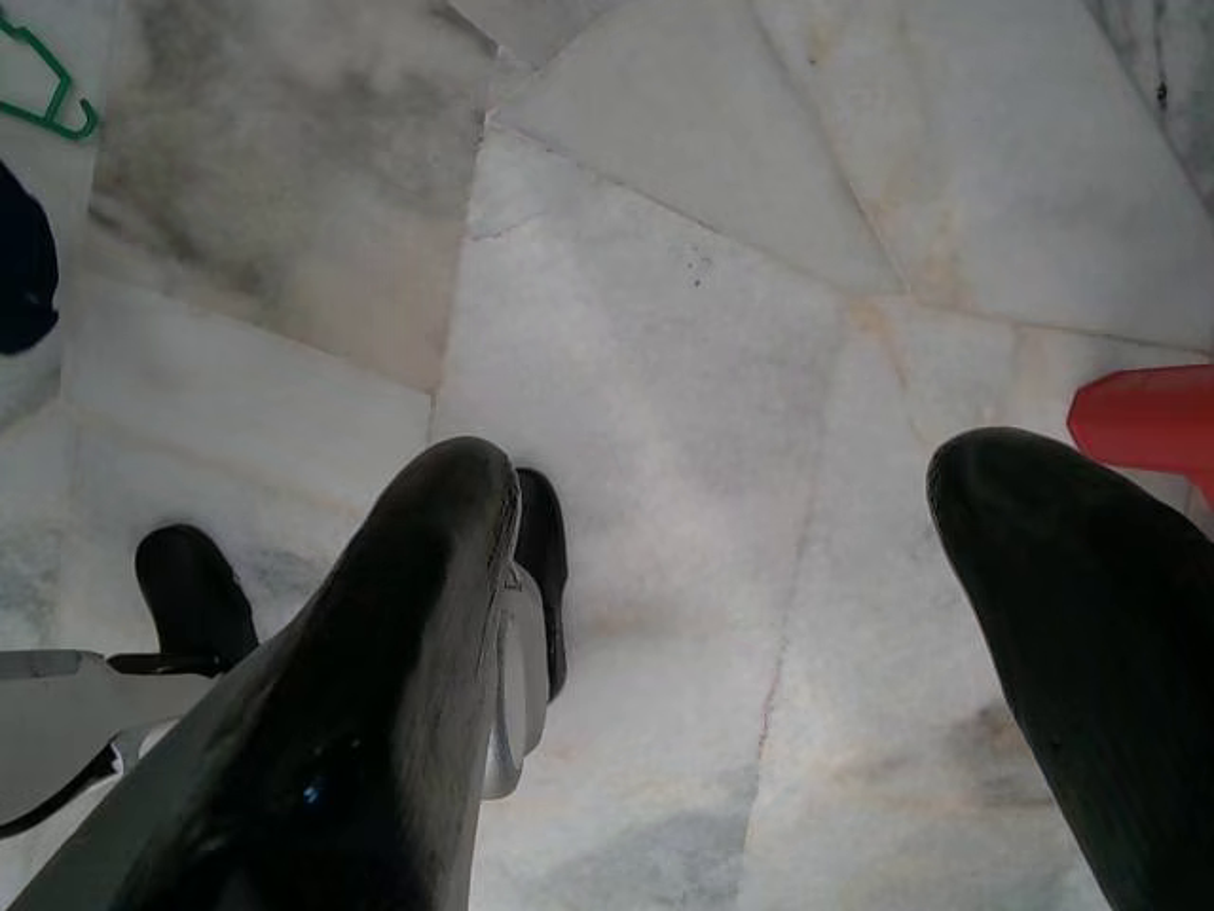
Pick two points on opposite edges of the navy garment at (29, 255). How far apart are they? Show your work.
Actual size ≈ 11.6 cm
Edges: (29, 194), (29, 348)
Size in the image = 348 - 194 = 154 px
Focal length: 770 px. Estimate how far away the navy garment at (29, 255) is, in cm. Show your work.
Distance from the camera = focal length × actual size / size in the image = 770 × 11.6 / 154 = 58.0 cm
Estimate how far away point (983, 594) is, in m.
0.090
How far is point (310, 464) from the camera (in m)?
0.611
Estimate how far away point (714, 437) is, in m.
0.622
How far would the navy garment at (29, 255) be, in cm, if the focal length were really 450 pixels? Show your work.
Distance from the camera = focal length × actual size / size in the image = 450 × 11.6 / 154 = 33.9 cm
